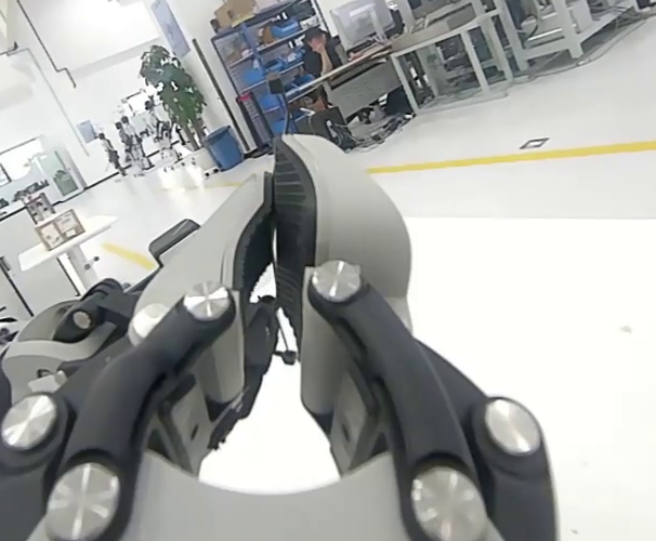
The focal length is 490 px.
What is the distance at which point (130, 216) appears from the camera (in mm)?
4917

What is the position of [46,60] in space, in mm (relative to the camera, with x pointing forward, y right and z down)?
(6049, -4080, -3019)

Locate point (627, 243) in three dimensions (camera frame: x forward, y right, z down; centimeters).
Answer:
(54.7, 30.7, -3.7)

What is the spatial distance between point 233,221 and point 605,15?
14.537 ft

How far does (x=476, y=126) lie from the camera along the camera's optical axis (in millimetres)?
3265

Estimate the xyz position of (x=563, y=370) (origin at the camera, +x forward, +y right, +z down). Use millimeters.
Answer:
(450, 189, 73)

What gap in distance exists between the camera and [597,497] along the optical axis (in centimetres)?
36.1

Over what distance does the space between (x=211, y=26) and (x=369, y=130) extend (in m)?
1.900

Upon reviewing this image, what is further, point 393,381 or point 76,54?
point 76,54

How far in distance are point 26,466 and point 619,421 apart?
412 mm

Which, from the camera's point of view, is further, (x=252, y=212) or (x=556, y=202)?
(x=556, y=202)

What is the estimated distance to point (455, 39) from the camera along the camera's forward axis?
3939mm

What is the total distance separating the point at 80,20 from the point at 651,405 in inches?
300.43

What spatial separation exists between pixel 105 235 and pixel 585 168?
407.2cm

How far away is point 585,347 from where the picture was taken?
459 millimetres

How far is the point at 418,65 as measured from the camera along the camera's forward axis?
418.2 cm

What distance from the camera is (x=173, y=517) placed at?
0.064 meters

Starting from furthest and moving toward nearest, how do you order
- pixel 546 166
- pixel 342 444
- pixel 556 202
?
pixel 546 166, pixel 556 202, pixel 342 444

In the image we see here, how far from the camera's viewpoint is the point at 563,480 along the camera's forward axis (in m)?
0.376

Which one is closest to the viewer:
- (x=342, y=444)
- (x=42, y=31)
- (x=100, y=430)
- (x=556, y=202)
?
(x=100, y=430)

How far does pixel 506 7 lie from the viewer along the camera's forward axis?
350.0 centimetres

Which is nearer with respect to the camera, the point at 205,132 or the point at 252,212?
the point at 252,212

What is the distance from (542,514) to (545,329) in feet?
1.502
